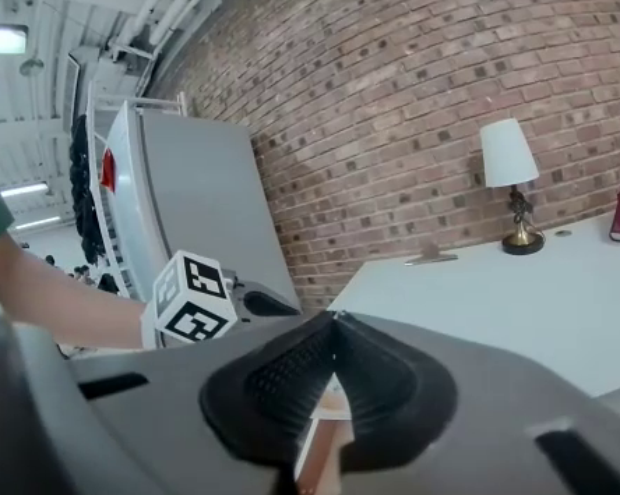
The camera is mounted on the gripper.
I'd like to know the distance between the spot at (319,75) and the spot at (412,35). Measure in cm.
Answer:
Approximately 40.6 cm
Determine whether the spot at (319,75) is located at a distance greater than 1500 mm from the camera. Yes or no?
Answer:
No
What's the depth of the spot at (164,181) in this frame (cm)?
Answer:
Approximately 58.5 cm
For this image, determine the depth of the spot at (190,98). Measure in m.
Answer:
Approximately 1.165 m
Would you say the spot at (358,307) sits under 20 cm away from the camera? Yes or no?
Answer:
No
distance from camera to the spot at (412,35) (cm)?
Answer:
Approximately 45.8 cm
